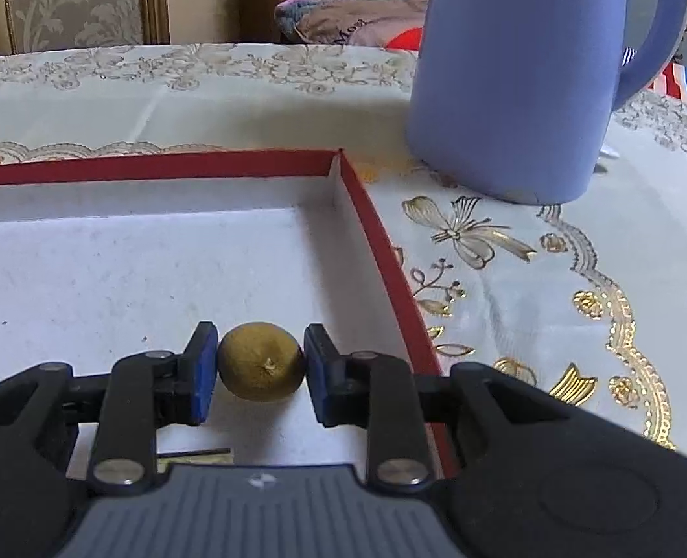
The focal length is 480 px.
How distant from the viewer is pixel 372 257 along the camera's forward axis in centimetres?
20.9

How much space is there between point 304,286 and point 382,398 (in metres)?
0.137

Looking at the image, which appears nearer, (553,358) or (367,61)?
(553,358)

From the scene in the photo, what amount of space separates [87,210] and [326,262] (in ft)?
0.431

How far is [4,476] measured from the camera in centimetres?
4.8

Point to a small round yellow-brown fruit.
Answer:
[260, 367]

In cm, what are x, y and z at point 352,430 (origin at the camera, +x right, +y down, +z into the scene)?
(0.4, 5.5, 17.1)

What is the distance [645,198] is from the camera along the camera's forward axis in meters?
0.324

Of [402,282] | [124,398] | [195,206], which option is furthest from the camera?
[195,206]

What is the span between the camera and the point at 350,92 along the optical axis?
406 millimetres

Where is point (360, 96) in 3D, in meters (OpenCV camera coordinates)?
(0.017, -0.157, 0.400)

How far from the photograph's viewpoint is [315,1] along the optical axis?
0.997 meters

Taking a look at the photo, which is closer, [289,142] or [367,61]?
[289,142]

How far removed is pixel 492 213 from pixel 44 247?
10.05 inches

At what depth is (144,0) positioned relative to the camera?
2.697 feet

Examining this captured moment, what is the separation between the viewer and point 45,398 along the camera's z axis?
0.072m

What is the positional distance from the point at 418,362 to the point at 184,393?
92 millimetres

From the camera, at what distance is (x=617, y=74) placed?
0.270m
